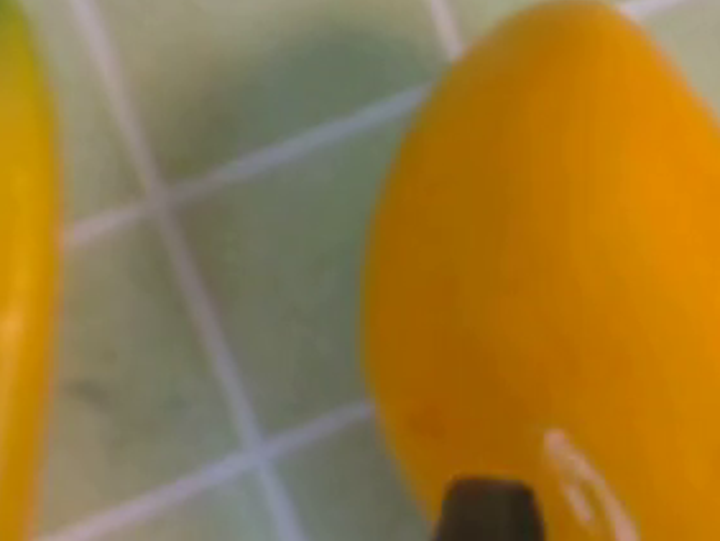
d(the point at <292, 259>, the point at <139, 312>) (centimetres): 2
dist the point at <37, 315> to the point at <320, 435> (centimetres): 5
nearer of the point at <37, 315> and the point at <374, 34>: point at <37, 315>
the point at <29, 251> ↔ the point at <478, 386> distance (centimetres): 5
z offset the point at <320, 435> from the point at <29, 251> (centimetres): 3
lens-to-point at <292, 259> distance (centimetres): 21
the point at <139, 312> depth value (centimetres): 21
